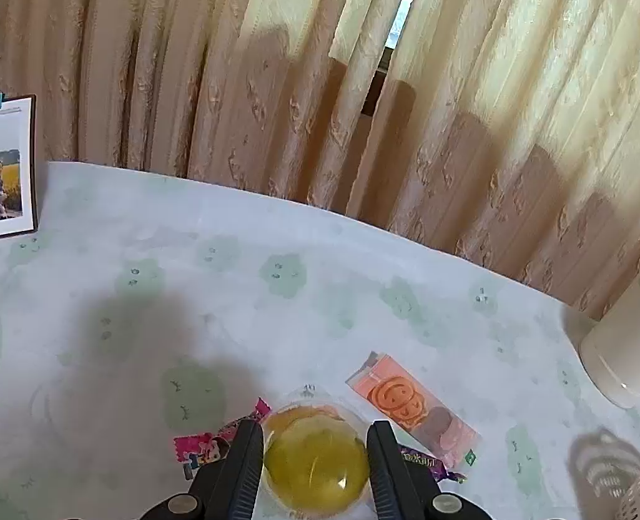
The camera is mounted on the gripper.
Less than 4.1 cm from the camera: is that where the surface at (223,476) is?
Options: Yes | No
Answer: No
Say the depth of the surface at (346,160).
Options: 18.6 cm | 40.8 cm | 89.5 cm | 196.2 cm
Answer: 89.5 cm
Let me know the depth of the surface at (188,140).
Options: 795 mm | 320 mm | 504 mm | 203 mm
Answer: 795 mm
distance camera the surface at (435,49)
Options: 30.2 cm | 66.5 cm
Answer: 66.5 cm
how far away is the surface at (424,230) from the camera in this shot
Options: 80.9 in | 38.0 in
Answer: 38.0 in
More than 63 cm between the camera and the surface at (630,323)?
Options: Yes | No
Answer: No
